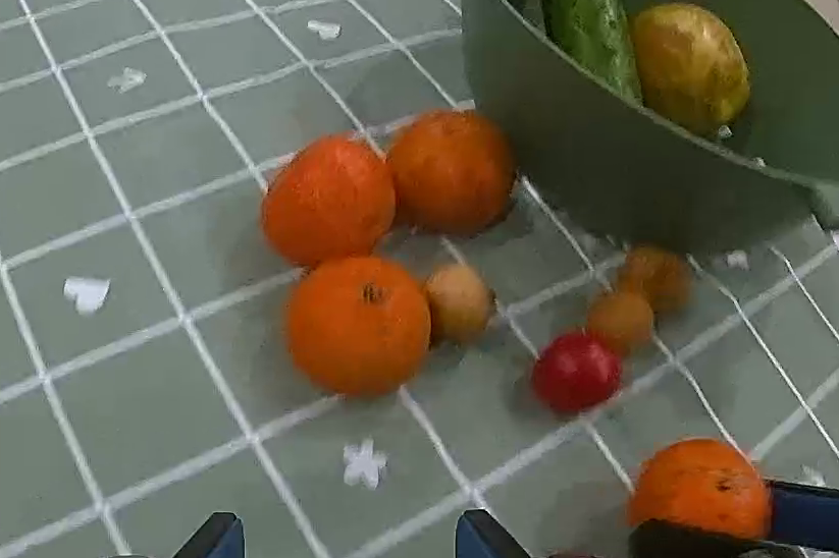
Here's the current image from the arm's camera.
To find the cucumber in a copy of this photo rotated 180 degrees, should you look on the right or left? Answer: left
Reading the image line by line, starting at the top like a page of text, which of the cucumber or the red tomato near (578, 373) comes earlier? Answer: the cucumber
